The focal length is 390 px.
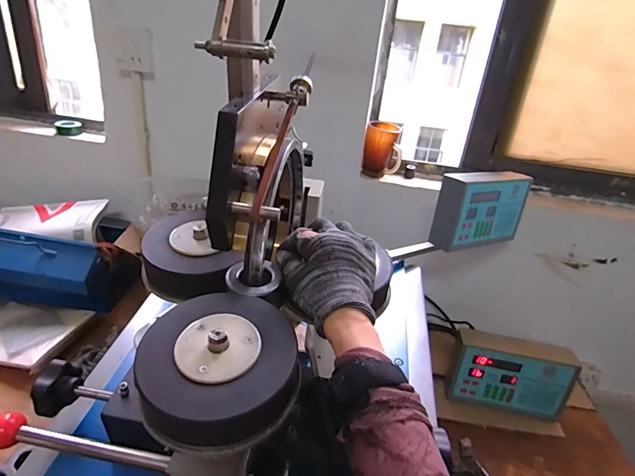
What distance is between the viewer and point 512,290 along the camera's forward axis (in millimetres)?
1098

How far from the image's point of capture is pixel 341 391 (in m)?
0.298

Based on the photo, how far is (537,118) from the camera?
91.5 centimetres

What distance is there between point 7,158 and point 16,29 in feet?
1.122

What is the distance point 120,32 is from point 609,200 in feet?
3.927

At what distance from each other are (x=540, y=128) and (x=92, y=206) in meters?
1.098

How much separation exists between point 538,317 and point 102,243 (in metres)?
1.188

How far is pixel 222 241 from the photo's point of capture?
0.397 m

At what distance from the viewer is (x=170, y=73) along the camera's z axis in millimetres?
901

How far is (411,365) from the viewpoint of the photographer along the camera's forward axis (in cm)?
61.8

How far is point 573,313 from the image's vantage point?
3.641ft

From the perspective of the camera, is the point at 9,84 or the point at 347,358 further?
the point at 9,84

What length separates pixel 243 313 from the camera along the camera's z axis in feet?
1.213

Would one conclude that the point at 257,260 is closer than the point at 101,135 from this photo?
Yes

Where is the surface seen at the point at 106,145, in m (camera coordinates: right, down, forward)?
(-0.547, -0.240, 1.020)

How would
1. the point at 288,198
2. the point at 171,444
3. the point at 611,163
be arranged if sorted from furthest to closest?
the point at 611,163 > the point at 288,198 > the point at 171,444

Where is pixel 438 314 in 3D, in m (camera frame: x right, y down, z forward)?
(0.325, 0.206, 1.053)

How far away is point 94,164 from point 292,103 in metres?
0.811

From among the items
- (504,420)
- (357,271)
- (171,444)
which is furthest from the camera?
(504,420)

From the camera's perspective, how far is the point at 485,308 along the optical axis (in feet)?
3.710

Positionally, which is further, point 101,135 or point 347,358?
point 101,135

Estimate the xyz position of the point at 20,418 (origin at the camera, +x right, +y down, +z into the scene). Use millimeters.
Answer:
(-278, 169, 368)

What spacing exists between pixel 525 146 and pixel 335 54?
0.500m
